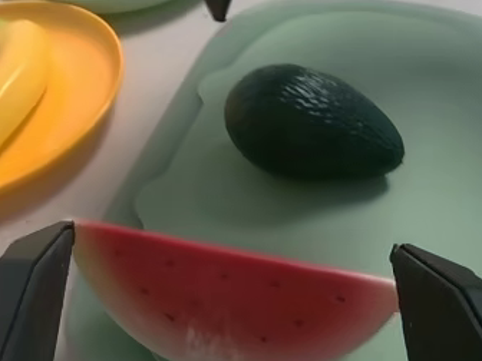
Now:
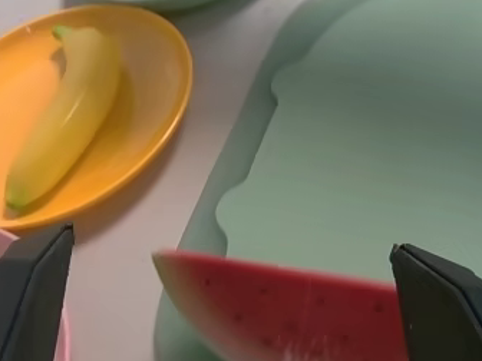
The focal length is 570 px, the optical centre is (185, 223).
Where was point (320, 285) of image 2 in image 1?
[222, 258]
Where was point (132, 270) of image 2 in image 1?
hidden
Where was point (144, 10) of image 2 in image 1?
[82, 9]
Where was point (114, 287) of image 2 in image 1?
hidden
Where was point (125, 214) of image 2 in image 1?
[46, 199]
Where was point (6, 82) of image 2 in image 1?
out of view
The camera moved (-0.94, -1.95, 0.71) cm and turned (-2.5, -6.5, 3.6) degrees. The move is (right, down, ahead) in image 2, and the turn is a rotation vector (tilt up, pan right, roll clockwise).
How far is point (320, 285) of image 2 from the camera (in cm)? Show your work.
Match in image 1: (222, 258)
Lens distortion: small
With the camera's turn undone = (222, 258) rotated by (2.5, 6.5, -3.6) degrees = (289, 229)
Parallax in y = 229 - 285 = -56 px
Pixels from centre = 229 - 223 = 6 px
Depth = (focal length * move down - pixels from centre * move ahead) / parallax = (570 * (-1.95) - 6 * 0.71) / (-56) = (-1111.5 - 4.26) / (-56) = -1115.76 / (-56) = 19.9 cm
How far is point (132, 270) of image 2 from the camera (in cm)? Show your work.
Match in image 1: hidden, so can't triangulate
Depth: about 30.6 cm
